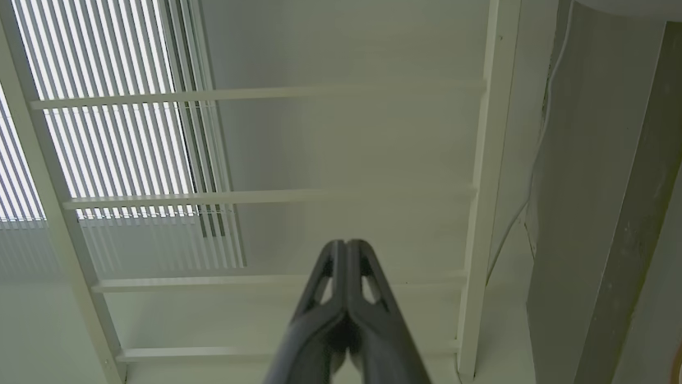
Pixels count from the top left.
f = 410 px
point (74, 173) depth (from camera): 84.2 cm
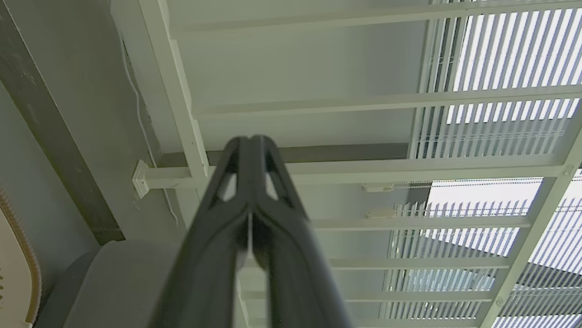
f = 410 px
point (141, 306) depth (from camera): 63.6 cm
